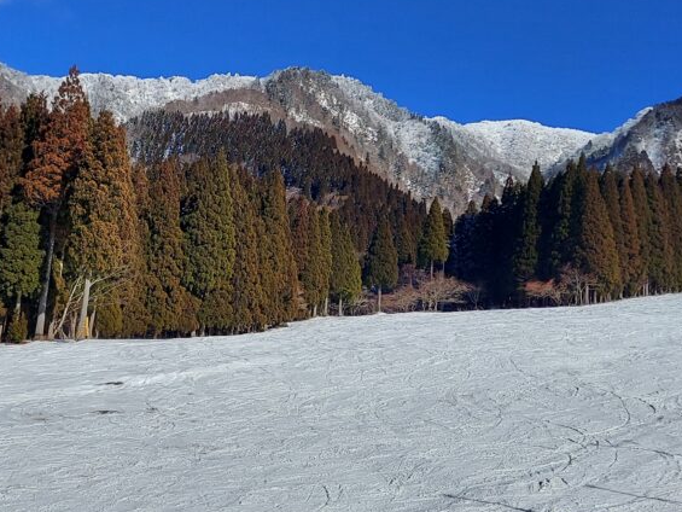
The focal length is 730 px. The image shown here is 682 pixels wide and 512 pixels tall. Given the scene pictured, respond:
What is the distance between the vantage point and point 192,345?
878 inches

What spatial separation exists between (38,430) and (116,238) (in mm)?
14692

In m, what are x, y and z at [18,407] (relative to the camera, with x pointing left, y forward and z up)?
(5.61, 12.55, -2.63)

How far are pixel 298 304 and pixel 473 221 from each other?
89.9 ft

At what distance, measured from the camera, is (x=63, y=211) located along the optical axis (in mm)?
25134

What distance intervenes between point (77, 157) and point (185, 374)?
11.8 m

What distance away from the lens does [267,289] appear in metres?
38.6

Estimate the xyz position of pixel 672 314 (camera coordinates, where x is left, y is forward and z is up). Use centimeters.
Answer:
(-1354, 3024, -237)

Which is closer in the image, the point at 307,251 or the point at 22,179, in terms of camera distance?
the point at 22,179

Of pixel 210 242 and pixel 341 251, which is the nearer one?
pixel 210 242

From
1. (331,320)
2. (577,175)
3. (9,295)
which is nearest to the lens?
(9,295)

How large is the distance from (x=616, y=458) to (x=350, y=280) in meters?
44.1

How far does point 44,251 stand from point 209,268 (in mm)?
9820

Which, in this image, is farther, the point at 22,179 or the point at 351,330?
the point at 351,330

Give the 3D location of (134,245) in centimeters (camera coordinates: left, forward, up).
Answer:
(781, 2718, 40)

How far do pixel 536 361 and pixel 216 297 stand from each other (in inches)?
765

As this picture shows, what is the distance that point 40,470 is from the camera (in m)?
8.88

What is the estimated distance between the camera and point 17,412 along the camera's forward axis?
12.2 meters

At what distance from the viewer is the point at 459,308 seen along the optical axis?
2305 inches

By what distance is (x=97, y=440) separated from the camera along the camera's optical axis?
34.5 feet

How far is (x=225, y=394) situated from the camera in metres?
14.4

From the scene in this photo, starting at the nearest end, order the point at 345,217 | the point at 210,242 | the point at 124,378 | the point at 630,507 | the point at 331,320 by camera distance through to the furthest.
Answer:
1. the point at 630,507
2. the point at 124,378
3. the point at 210,242
4. the point at 331,320
5. the point at 345,217

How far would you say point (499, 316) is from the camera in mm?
33141
